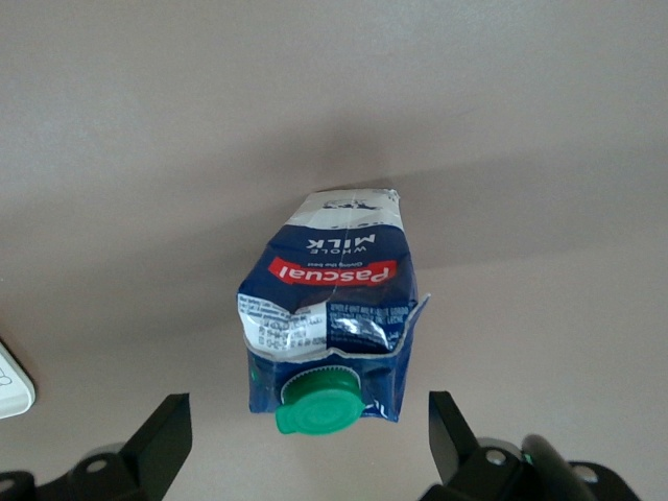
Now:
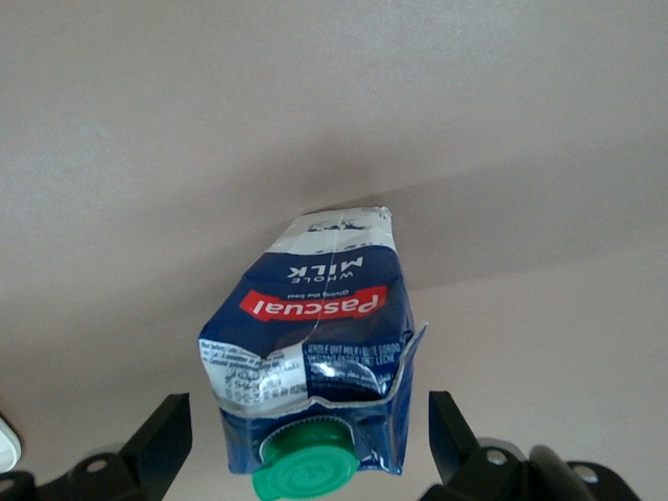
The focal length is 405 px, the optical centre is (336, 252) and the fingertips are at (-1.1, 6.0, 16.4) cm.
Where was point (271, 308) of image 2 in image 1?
[294, 273]
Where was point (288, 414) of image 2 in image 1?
[310, 361]
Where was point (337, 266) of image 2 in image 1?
[351, 241]
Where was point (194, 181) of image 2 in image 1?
[215, 152]
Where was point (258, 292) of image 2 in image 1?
[282, 259]
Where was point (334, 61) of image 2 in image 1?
[357, 47]
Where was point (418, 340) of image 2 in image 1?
[421, 308]
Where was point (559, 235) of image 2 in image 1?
[554, 227]
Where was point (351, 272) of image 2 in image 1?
[364, 247]
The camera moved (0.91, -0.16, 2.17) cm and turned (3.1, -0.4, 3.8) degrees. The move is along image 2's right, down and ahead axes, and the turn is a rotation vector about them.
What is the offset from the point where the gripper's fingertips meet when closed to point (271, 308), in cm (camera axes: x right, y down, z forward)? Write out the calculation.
In image 1: (294, 273)
Lens distortion: small
Corrected for the turn = (294, 273) rotated by (-3.1, 0.4, -3.8) degrees = (299, 298)
Disparity in x = 299 - 271 = 28 px
Pixels from centre = 299 - 336 = -37 px
Depth = (focal length × move right - pixels from centre × move ahead) / disparity = (405 × 0.91 - (-37) × 2.17) / 28 = (368.55 - (-80.29)) / 28 = 448.84 / 28 = 16.0 cm
Right of the camera = (x - centre x) × depth / focal length = (271 - 336) × 16.0 / 405 = -2.6 cm
Down from the camera = (y - centre y) × depth / focal length = (308 - 252) × 16.0 / 405 = 2.2 cm
From the fingertips = (right, down, depth) - fingertips = (-2.6, 2.2, 16.0) - (-1.1, 6.0, 16.4) = (-1.5, -3.8, -0.4) cm
Is that point where the fingertips would close? no
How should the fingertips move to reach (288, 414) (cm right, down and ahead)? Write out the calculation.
In image 1: (310, 361)
Lens distortion: small
Corrected for the turn = (310, 361) rotated by (-3.1, 0.4, -3.8) degrees = (321, 386)
Disparity in x = 321 - 288 = 33 px
Pixels from centre = 321 - 336 = -15 px
Depth = (focal length × move right - pixels from centre × move ahead) / disparity = (405 × 0.91 - (-15) × 2.17) / 33 = (368.55 - (-32.55)) / 33 = 401.1 / 33 = 12.2 cm
Right of the camera = (x - centre x) × depth / focal length = (288 - 336) × 12.2 / 405 = -1.4 cm
Down from the camera = (y - centre y) × depth / focal length = (414 - 252) × 12.2 / 405 = 4.9 cm
From the fingertips = (right, down, depth) - fingertips = (-1.4, 4.9, 12.2) - (-1.1, 6.0, 16.4) = (-0.3, -1.1, -4.2) cm
Is that point where the fingertips would close? maybe
